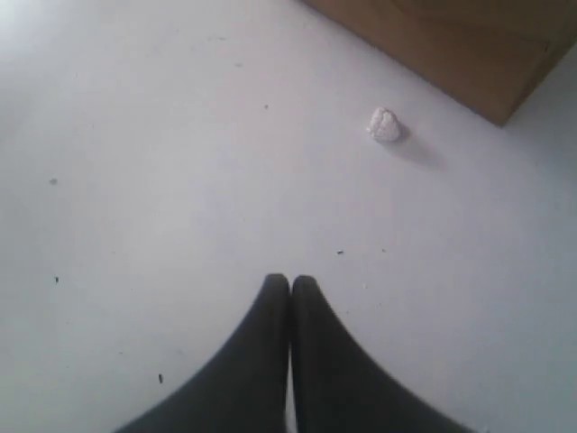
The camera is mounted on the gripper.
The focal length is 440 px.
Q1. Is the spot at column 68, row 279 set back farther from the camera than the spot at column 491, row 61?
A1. yes

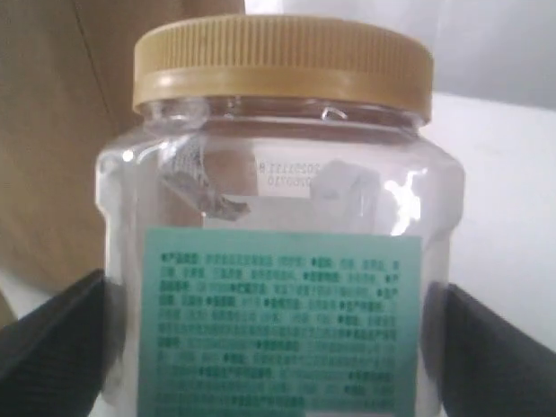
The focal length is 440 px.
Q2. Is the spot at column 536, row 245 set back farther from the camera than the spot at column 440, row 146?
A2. no

